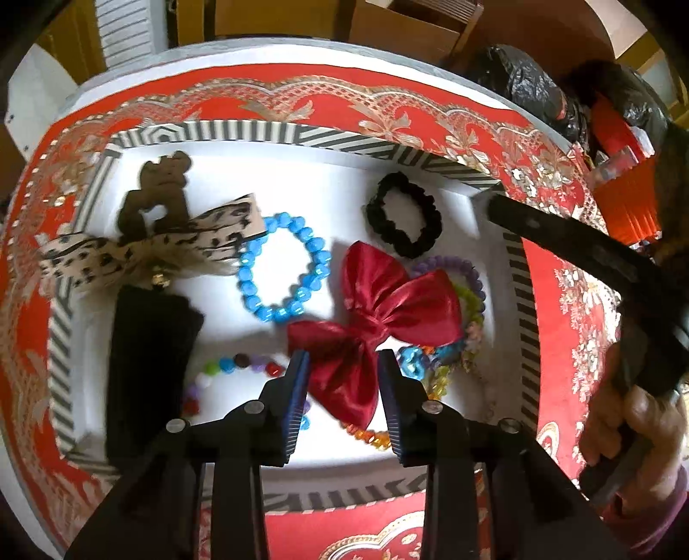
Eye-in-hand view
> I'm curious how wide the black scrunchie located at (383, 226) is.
55 millimetres.
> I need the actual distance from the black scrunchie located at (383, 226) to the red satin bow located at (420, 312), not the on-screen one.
63 millimetres.
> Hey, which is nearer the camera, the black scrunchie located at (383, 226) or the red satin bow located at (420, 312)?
The red satin bow.
